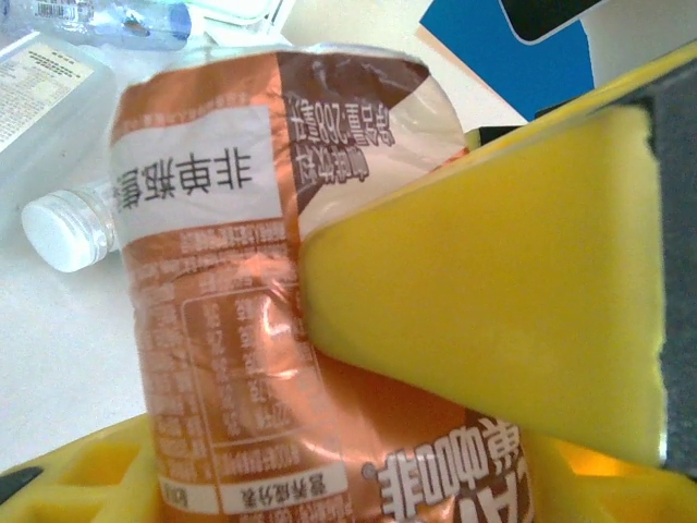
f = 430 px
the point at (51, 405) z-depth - 0.194m
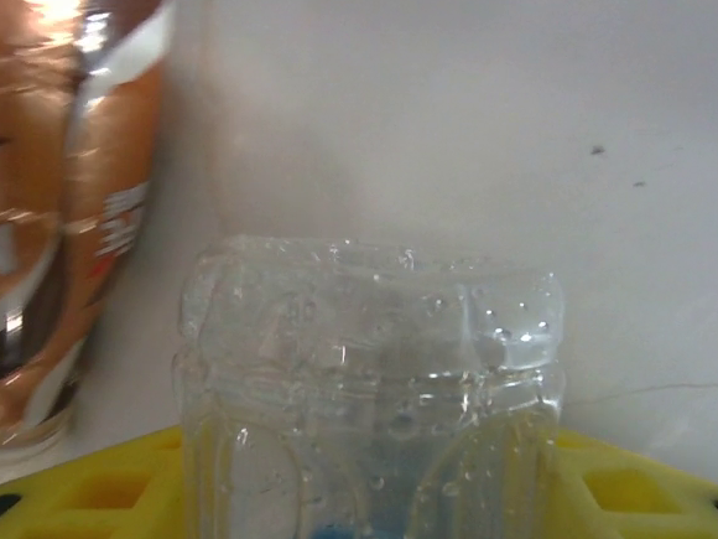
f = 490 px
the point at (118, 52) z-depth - 0.108m
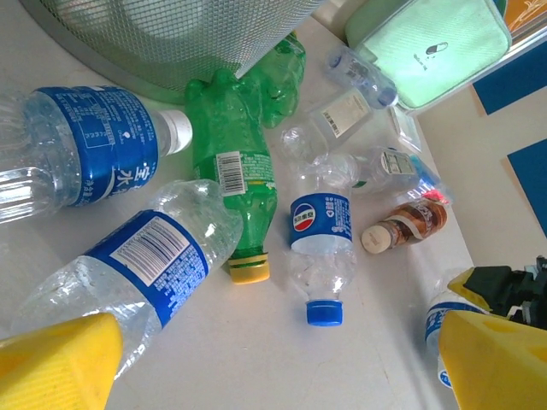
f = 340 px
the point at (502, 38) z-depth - 0.612m
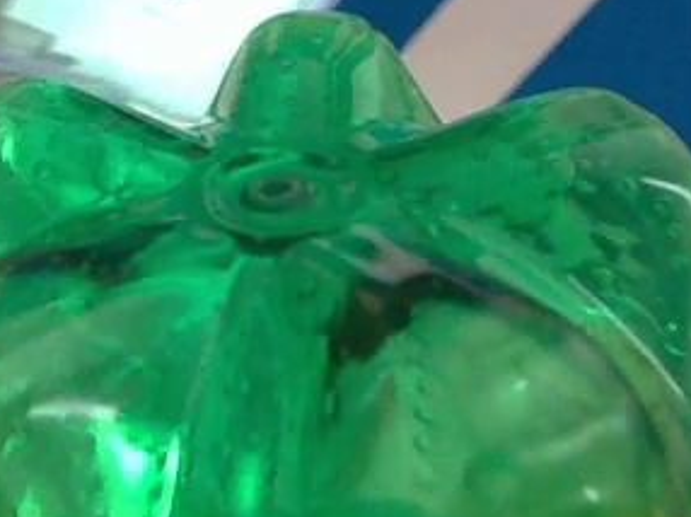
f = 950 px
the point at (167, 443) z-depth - 0.058m
